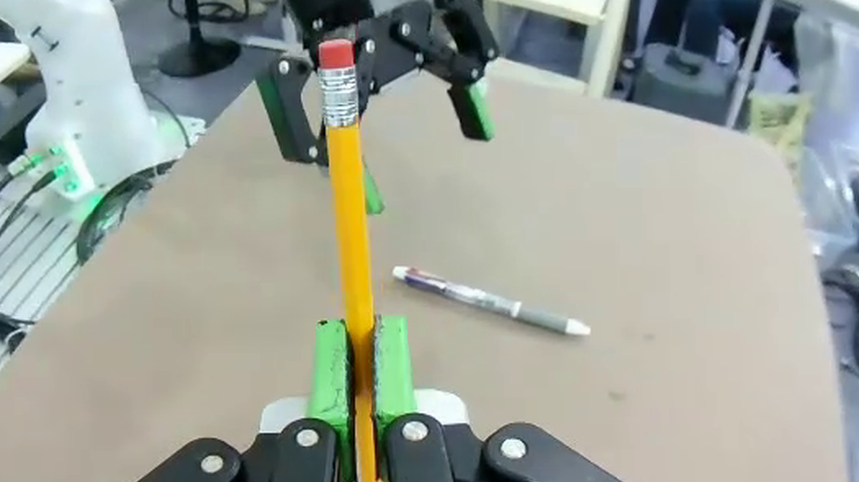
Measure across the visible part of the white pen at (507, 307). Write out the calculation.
Real size ≈ 14.3 cm
Edge pixels: (393, 271), (589, 334)
Apparent size = √((589 - 393)² + (334 - 271)²) = 206 px
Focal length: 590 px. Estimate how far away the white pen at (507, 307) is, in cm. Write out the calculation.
Depth = focal length × real size / apparent size = 590 × 14.3 / 206 = 41.0 cm
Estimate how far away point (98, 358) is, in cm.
37.9
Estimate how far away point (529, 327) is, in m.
0.386
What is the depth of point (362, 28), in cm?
30.0
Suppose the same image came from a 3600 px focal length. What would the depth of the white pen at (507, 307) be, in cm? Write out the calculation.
Depth = focal length × real size / apparent size = 3600 × 14.3 / 206 = 249.9 cm
